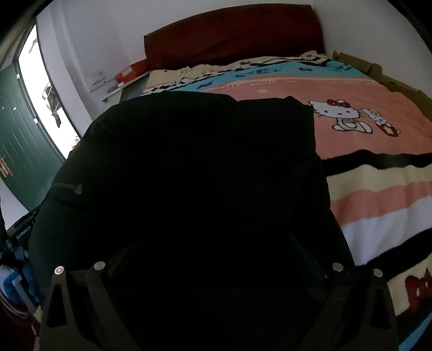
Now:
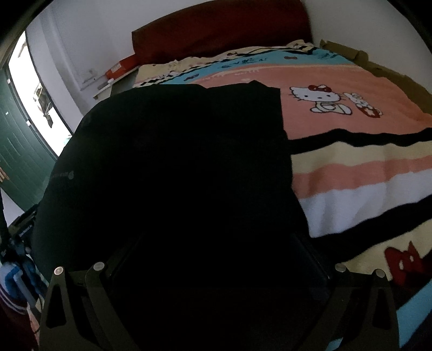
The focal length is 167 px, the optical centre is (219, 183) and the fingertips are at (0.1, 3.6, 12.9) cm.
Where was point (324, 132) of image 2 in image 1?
[349, 153]
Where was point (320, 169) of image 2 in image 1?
[349, 196]
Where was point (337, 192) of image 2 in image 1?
[365, 221]
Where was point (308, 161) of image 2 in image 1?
[335, 186]
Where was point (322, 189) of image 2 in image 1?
[351, 218]
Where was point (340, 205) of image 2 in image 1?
[366, 235]
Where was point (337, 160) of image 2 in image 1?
[364, 185]
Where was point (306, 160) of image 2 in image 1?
[333, 185]
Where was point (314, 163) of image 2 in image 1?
[341, 188]
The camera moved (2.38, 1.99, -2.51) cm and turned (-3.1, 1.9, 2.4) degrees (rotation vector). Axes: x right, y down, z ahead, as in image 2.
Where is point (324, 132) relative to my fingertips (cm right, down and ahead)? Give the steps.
Same point in image 1: (349, 153)
Lens distortion: too large to triangulate
Estimated depth ≈ 25.4 cm
Right of the camera ≈ 19.6 cm
Down from the camera ≈ -9.5 cm
From the fingertips = (right, down, depth) - fingertips = (19.6, -9.5, 25.4) - (0.1, 3.6, 12.9) = (19.5, -13.1, 12.5) cm
Would the fingertips close on that exact spot? no
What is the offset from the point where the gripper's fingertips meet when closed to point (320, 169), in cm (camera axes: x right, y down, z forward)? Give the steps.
Same point in image 1: (349, 196)
Lens distortion: too large to triangulate
Estimated depth ≈ 20.5 cm
Right of the camera ≈ 14.4 cm
Down from the camera ≈ -2.0 cm
From the fingertips = (right, down, depth) - fingertips = (14.4, -2.0, 20.5) - (0.1, 3.6, 12.9) = (14.3, -5.6, 7.6) cm
Would the fingertips close on that exact spot? no
